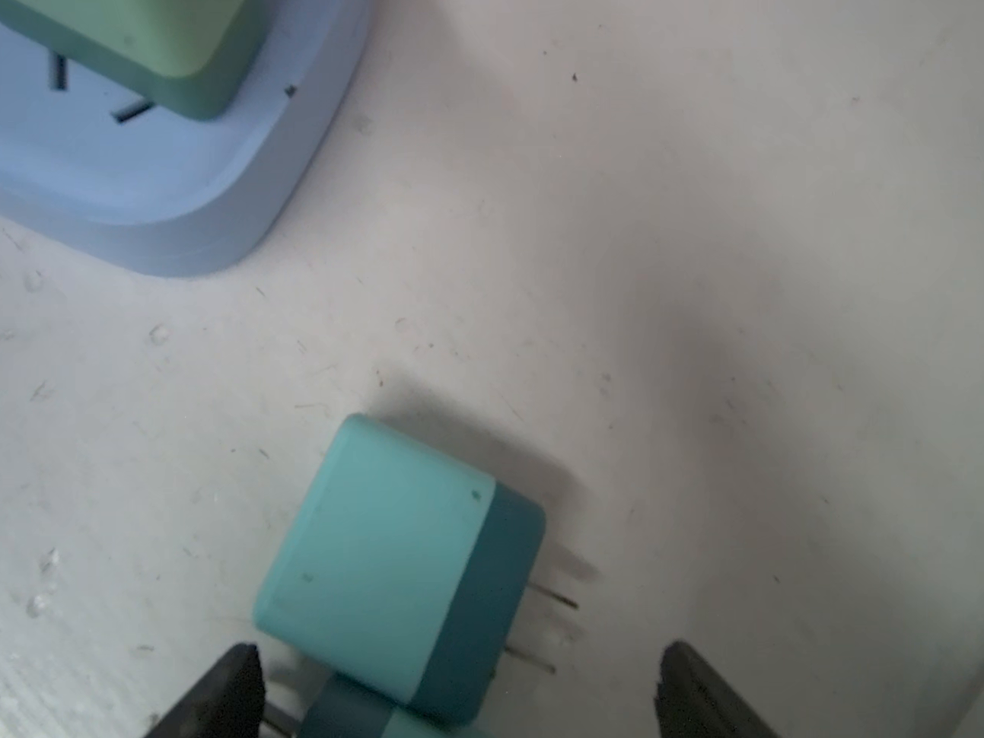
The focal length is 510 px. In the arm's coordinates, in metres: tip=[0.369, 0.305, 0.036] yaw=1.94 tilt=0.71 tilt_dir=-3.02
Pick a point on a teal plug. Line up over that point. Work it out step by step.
Teal plug: pixel (382, 559)
Spot straight below the gripper: (456, 668)
Error right in the picture ≈ -0.014 m
Error up in the picture ≈ 0.018 m
Picture right, in the arm's axes = (cos(yaw), sin(yaw)) = (cos(1.94), sin(1.94)) = (-0.361, 0.933)
Picture up, in the arm's axes = (-sin(yaw), cos(yaw)) = (-0.933, -0.361)
Move = error right × picture right + error up × picture up = -0.014 × (-0.361, 0.933) + 0.018 × (-0.933, -0.361) = (-0.012, -0.020) m
Goal = tip + move = (0.369, 0.305) + (-0.012, -0.020) = (0.357, 0.285) m
Distance to move = √((-0.012)² + (-0.020)²) = 0.023 m
Lined up before moving (within 0.02 m)? 0.023 ≥ 0.02, so no
